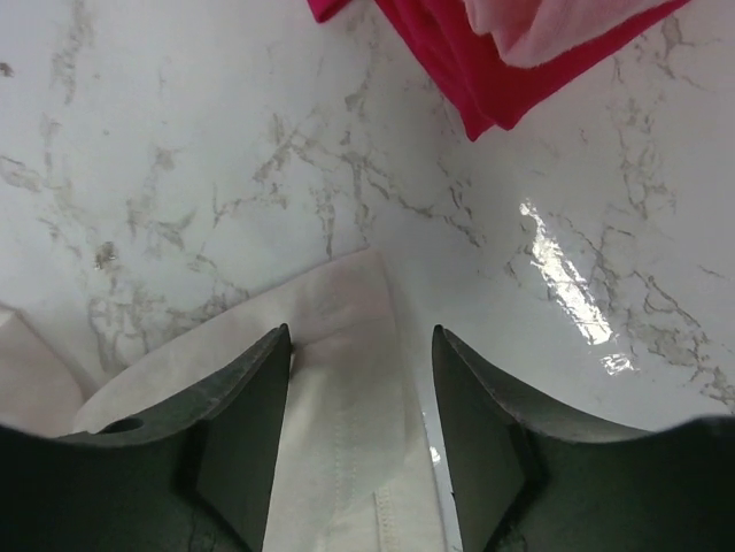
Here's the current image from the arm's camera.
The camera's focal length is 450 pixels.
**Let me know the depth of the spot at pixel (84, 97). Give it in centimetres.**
I'd say 17.4 centimetres.

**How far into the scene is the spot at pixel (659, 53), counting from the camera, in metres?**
Depth: 0.131 metres.

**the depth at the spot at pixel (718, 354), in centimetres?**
Estimated at 14.4 centimetres.

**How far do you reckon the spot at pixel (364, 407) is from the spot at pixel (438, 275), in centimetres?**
I'd say 5.6 centimetres.

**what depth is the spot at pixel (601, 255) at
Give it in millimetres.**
About 145 millimetres from the camera.

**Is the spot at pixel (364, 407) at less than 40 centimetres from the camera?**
Yes

